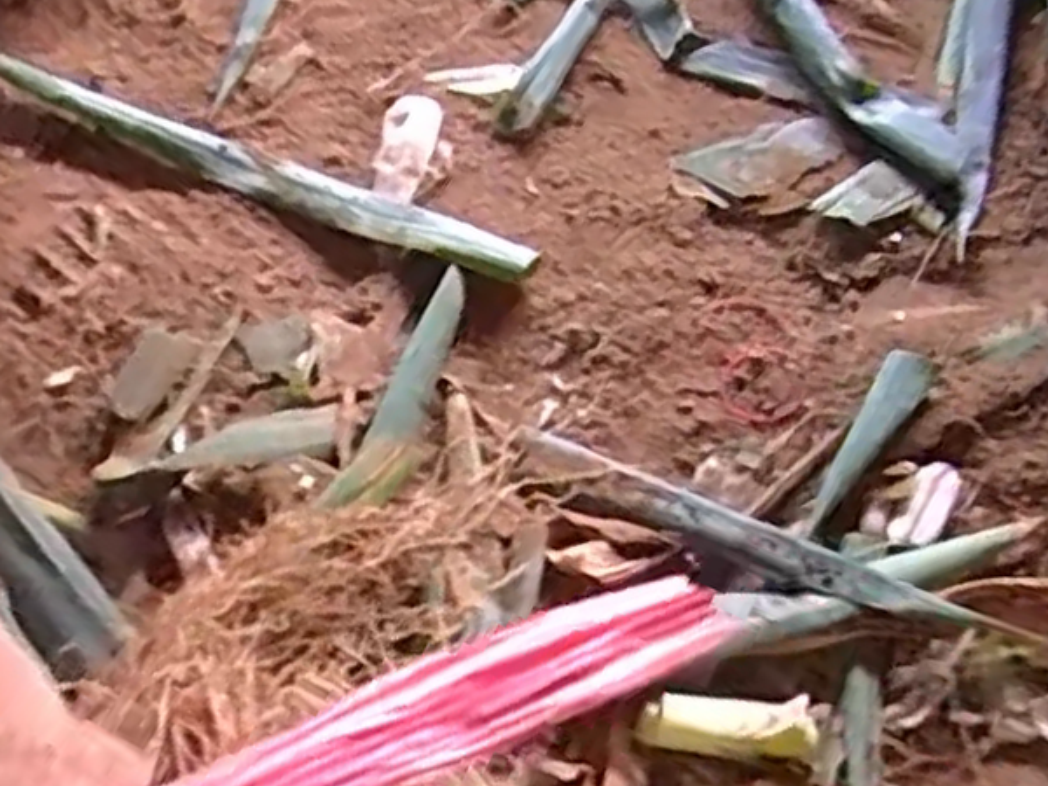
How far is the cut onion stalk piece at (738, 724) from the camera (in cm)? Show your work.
Edge pixels: (635, 728), (820, 732)
Actual size ~ 6.6 cm
Size in the image = sqrt((820 - 635)**2 + (732 - 728)**2) = 185 px
Focal length ~ 1110 px
Depth = focal length * actual size / size in the image = 1110 * 6.6 / 185 = 39.6 cm
